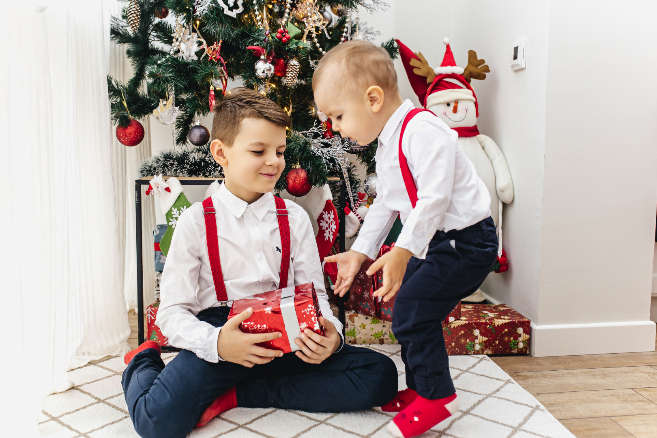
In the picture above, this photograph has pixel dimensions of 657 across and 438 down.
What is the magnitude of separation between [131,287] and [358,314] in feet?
3.08

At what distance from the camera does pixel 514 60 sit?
1.45 m

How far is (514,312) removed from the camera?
1416 millimetres

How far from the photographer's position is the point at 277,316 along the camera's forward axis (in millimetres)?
885

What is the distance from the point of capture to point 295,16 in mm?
1392

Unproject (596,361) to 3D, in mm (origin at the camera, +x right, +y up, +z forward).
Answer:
(763, -406, 1274)

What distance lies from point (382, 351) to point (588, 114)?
36.2 inches

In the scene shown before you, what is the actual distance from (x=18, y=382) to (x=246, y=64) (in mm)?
1008

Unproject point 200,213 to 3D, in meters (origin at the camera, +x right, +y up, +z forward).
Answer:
(-0.30, 0.01, 1.04)

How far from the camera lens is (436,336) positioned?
2.93ft

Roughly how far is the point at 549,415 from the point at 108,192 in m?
1.28

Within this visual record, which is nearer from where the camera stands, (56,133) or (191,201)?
(56,133)

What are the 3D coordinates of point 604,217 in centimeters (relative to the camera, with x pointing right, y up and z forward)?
(82, 0, 133)

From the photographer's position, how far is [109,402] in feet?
3.35

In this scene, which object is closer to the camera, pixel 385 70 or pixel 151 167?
pixel 385 70

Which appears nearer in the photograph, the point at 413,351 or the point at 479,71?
the point at 413,351

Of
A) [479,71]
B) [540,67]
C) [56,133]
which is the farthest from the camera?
[479,71]

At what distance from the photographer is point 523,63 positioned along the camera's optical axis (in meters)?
1.40

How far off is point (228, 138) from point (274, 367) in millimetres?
542

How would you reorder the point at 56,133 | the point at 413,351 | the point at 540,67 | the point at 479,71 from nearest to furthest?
the point at 413,351, the point at 56,133, the point at 540,67, the point at 479,71

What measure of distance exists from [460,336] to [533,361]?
0.21 meters

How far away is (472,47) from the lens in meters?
1.80

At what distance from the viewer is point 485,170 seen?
1495 mm
